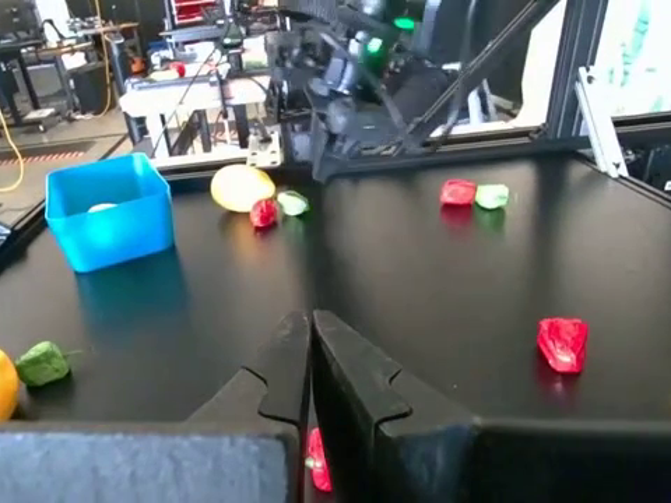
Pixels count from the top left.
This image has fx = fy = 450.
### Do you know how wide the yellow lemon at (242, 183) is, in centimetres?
Around 5 cm across.

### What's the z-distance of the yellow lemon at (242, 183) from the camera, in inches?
About 20 in.

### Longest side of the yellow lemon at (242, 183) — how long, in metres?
Roughly 0.08 m at its longest.

